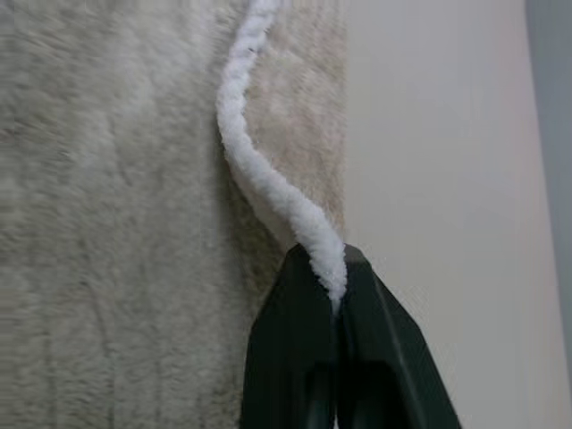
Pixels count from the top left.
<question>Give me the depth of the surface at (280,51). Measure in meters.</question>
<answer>0.11</answer>
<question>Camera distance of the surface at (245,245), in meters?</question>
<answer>0.10</answer>
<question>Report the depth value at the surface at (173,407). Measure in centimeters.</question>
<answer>8</answer>
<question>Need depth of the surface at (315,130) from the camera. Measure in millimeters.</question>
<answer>115</answer>
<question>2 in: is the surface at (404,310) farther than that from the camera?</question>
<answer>Yes.</answer>
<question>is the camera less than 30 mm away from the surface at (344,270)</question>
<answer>No.</answer>
